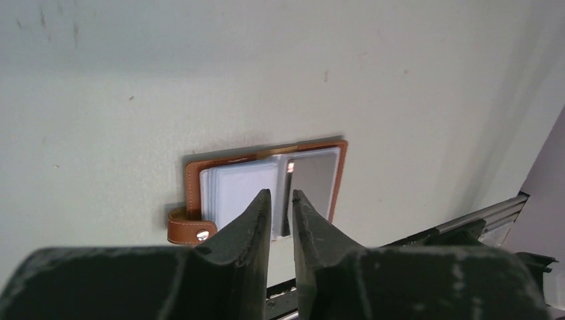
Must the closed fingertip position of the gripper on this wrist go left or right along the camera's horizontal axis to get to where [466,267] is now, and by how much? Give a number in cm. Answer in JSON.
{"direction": "right", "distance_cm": 2.2}

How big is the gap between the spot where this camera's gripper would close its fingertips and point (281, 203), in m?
0.119

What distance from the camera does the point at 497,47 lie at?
1.197 feet

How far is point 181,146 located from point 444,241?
515 millimetres

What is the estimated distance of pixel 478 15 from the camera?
1.048ft

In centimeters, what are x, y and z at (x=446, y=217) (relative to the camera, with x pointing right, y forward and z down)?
(28.6, 50.1, 9.8)

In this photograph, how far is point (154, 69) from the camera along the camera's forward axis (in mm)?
178

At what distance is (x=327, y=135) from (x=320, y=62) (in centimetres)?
6.9

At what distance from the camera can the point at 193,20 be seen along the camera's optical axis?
17.8 centimetres

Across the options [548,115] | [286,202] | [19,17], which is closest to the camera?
[19,17]

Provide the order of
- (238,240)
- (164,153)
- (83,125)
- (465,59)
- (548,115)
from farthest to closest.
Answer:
(548,115) > (465,59) > (164,153) > (83,125) > (238,240)

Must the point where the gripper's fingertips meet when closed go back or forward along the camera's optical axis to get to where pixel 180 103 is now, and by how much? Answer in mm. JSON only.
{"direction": "forward", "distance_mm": 45}

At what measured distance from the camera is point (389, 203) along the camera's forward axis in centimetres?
38.5

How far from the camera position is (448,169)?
0.430 m

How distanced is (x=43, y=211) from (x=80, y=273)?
0.197 metres

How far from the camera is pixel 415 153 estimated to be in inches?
14.45

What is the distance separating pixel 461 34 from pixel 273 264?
331 mm

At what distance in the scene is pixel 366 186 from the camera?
34.3 centimetres

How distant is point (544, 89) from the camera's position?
49.2 centimetres

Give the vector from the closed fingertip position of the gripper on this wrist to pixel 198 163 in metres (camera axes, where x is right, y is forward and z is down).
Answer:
(-0.062, 0.064, -0.016)

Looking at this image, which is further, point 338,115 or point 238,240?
point 338,115

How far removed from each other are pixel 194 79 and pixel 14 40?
0.090m

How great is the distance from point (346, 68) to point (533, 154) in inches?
23.27

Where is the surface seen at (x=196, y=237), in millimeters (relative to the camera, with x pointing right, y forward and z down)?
(-69, 227, 61)

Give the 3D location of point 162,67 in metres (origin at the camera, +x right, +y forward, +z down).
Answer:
(-0.077, 0.180, -0.059)

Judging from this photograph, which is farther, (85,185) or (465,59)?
(465,59)

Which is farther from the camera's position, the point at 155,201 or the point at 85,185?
the point at 155,201
